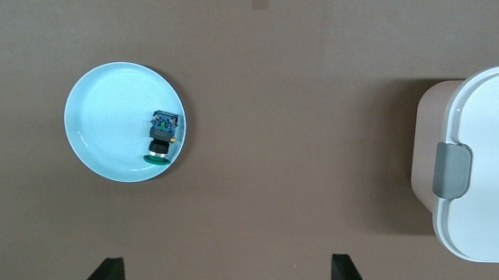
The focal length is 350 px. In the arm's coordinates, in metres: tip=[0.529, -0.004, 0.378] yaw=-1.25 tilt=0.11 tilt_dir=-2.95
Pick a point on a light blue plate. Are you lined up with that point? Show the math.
Light blue plate: pixel (112, 103)
Where the gripper would land: (249, 120)
Offset right in the image ≈ -0.211 m
Offset up in the image ≈ 0.031 m
Image right, in the arm's axes = (cos(yaw), sin(yaw)) = (cos(-1.25), sin(-1.25)) = (0.315, -0.949)
Image up, in the arm's axes = (-sin(yaw), cos(yaw)) = (0.949, 0.315)
Move = offset right × image right + offset up × image up = -0.211 × (0.315, -0.949) + 0.031 × (0.949, 0.315) = (-0.037, 0.210) m
Target = tip + move = (0.529, -0.004) + (-0.037, 0.210) = (0.492, 0.206) m
Length of the move = √((-0.037)² + 0.210²) = 0.213 m
Lined up (within 0.02 m)? 0.213 ≥ 0.02, so no
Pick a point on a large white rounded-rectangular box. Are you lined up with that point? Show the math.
Large white rounded-rectangular box: pixel (475, 167)
Where the gripper would land: (249, 120)
Offset right in the image ≈ 0.257 m
Offset up in the image ≈ -0.029 m
Image right, in the arm's axes = (cos(yaw), sin(yaw)) = (cos(-1.25), sin(-1.25)) = (0.315, -0.949)
Image up, in the arm's axes = (-sin(yaw), cos(yaw)) = (0.949, 0.315)
Move = offset right × image right + offset up × image up = 0.257 × (0.315, -0.949) + (-0.029) × (0.949, 0.315) = (0.053, -0.253) m
Target = tip + move = (0.529, -0.004) + (0.053, -0.253) = (0.582, -0.257) m
Length of the move = √(0.053² + (-0.253)²) = 0.258 m
Lined up (within 0.02 m)? 0.258 ≥ 0.02, so no
